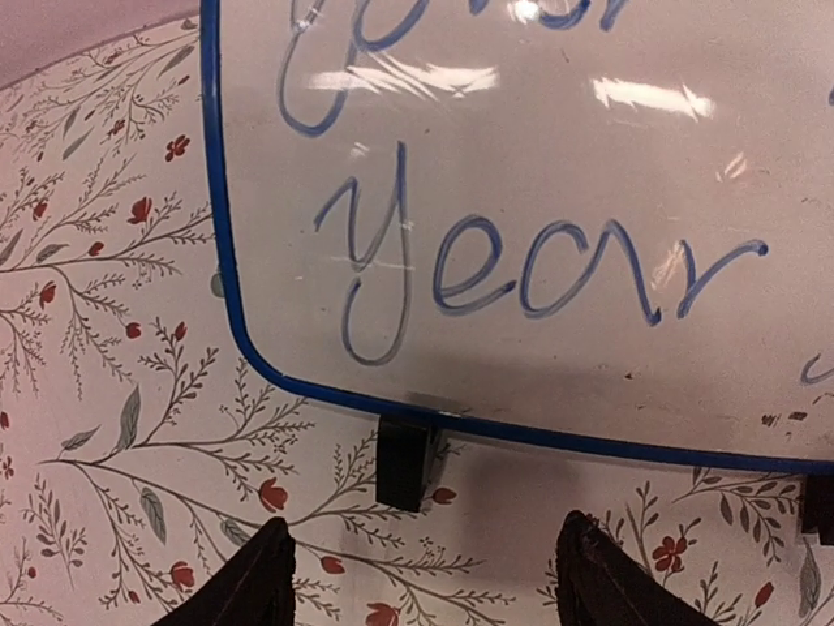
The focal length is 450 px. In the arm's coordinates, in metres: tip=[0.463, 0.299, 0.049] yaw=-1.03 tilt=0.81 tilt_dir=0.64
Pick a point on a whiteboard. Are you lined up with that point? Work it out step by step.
Whiteboard: pixel (545, 215)
Spot straight below the gripper: (438, 520)
Gap right in the image ≈ 0.029 m
Gap up in the image ≈ 0.064 m
Image right, in the arm's axes = (cos(yaw), sin(yaw)) = (cos(-1.03), sin(-1.03)) = (0.515, -0.857)
Image up, in the arm's axes = (-sin(yaw), cos(yaw)) = (0.857, 0.515)
Move = gap right * image right + gap up * image up = 0.029 * (0.515, -0.857) + 0.064 * (0.857, 0.515) = (0.070, 0.008) m
Goal = tip + move = (0.463, 0.299) + (0.070, 0.008) = (0.533, 0.307) m
Length of the move = sqrt(0.070^2 + 0.008^2) = 0.070 m
Lined up (within 0.02 m)? 0.070 >= 0.02, so no
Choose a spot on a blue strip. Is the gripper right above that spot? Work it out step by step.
Blue strip: pixel (310, 390)
Spot straight below the gripper: (438, 520)
Gap right in the image ≈ -0.035 m
Gap up in the image ≈ 0.040 m
Image right, in the arm's axes = (cos(yaw), sin(yaw)) = (cos(-1.03), sin(-1.03)) = (0.515, -0.857)
Image up, in the arm's axes = (-sin(yaw), cos(yaw)) = (0.857, 0.515)
Move = gap right * image right + gap up * image up = -0.035 * (0.515, -0.857) + 0.040 * (0.857, 0.515) = (0.016, 0.051) m
Goal = tip + move = (0.463, 0.299) + (0.016, 0.051) = (0.479, 0.350) m
Length of the move = sqrt(0.016^2 + 0.051^2) = 0.053 m
Lined up (within 0.02 m)? 0.053 >= 0.02, so no
